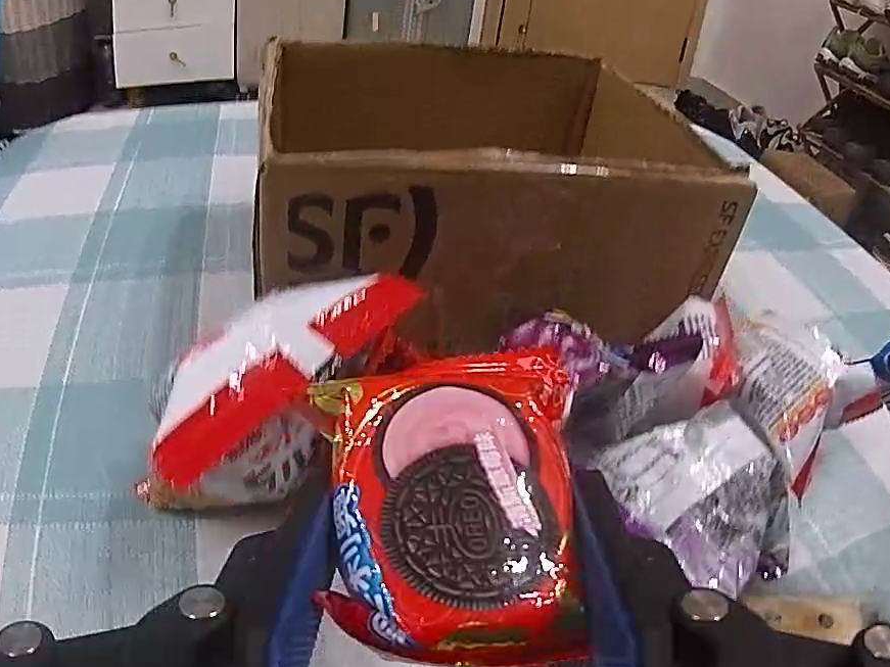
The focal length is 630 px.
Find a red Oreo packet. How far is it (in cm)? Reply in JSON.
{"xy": [452, 467], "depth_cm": 10.9}
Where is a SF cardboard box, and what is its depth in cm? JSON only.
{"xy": [520, 181], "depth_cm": 21.4}
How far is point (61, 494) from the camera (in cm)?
19.4
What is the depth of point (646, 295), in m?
0.265
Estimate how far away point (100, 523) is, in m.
0.189
